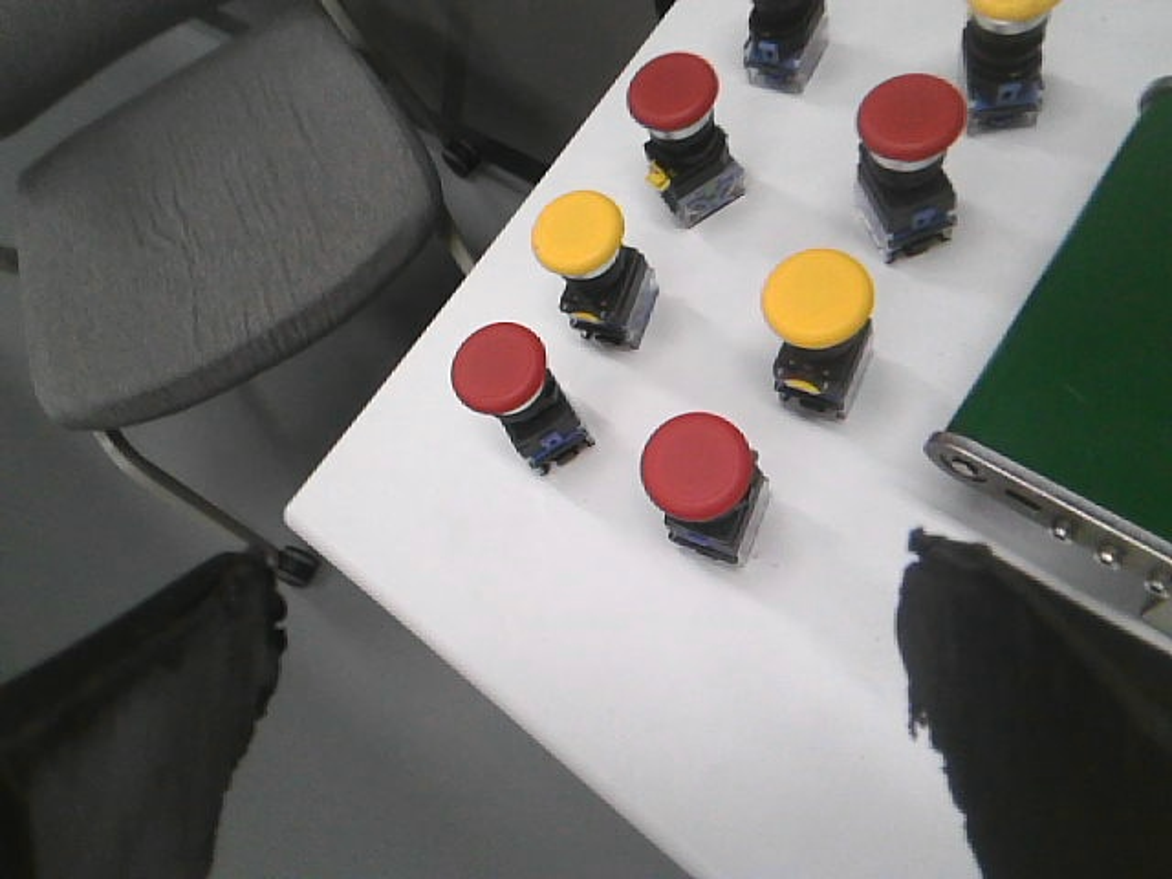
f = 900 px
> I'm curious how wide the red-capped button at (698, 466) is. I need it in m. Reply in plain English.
I'd put it at 0.037 metres.
